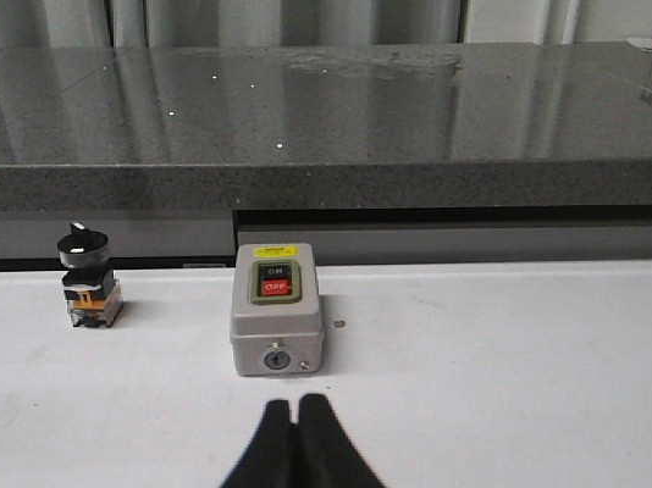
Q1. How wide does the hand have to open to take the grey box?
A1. 56 mm.

